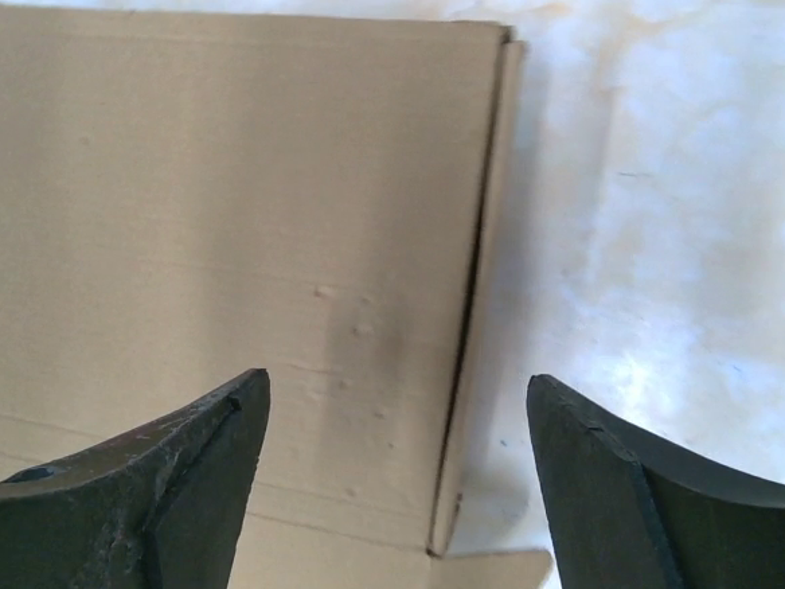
Which way is the cardboard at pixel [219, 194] from the gripper, left or right? left
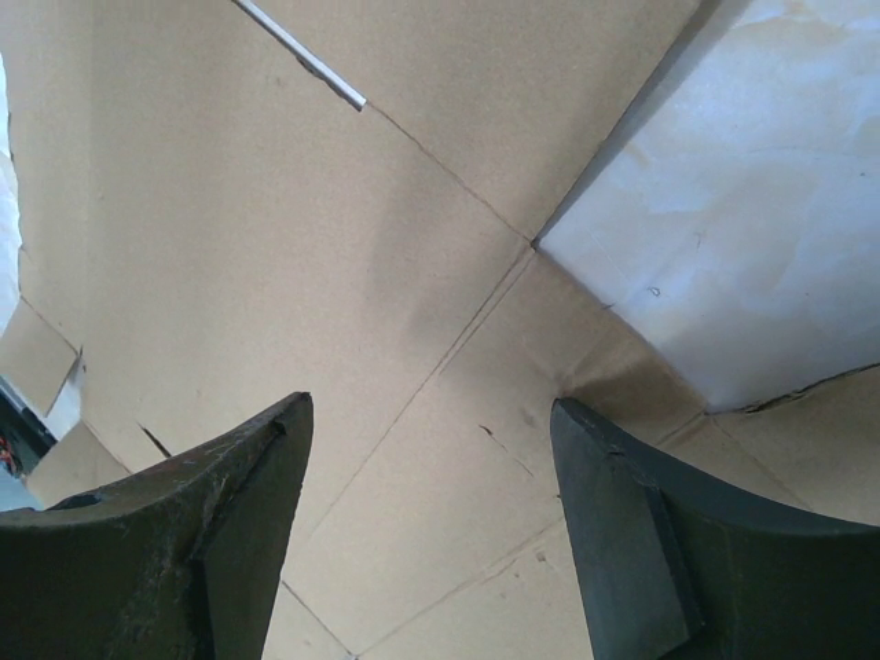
Which way is the cardboard at pixel [37, 358] from the gripper, left or right? left
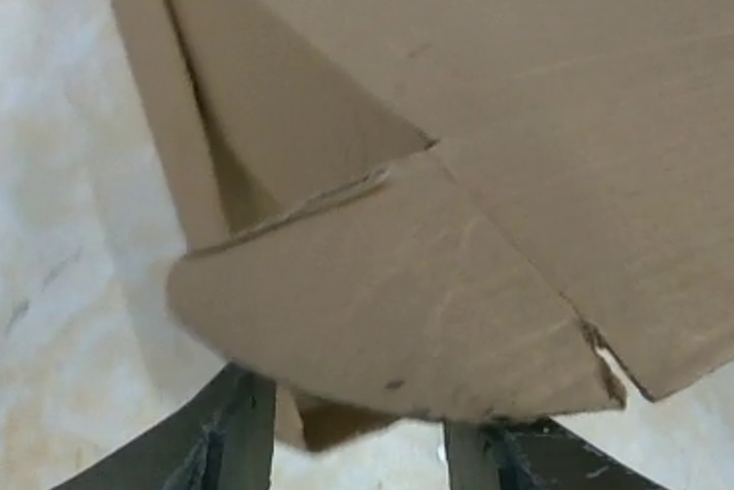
Which way is the cardboard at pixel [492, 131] from the gripper, left or right? right
